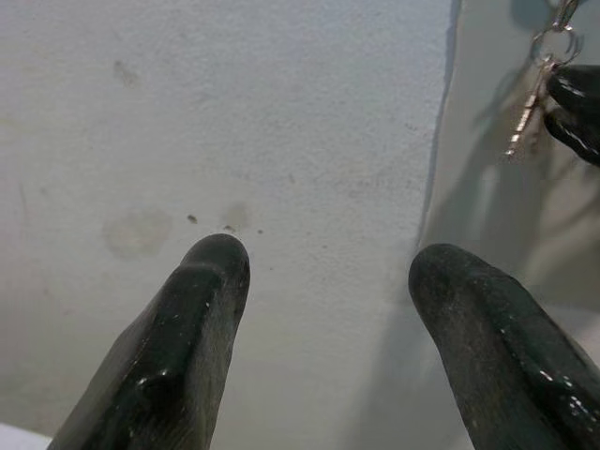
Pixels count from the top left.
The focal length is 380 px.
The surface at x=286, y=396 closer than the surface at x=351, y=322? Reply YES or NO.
NO
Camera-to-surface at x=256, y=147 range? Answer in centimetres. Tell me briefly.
About 28.6 centimeters from the camera.
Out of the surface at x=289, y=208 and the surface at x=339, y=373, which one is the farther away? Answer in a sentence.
The surface at x=339, y=373 is the farther one.
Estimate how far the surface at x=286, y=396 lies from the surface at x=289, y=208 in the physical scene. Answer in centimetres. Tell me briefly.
approx 19.4 centimeters
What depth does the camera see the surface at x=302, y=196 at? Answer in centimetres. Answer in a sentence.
Its depth is about 29.1 centimeters.
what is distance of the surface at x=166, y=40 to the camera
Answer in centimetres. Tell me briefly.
Estimated at 27.3 centimeters.
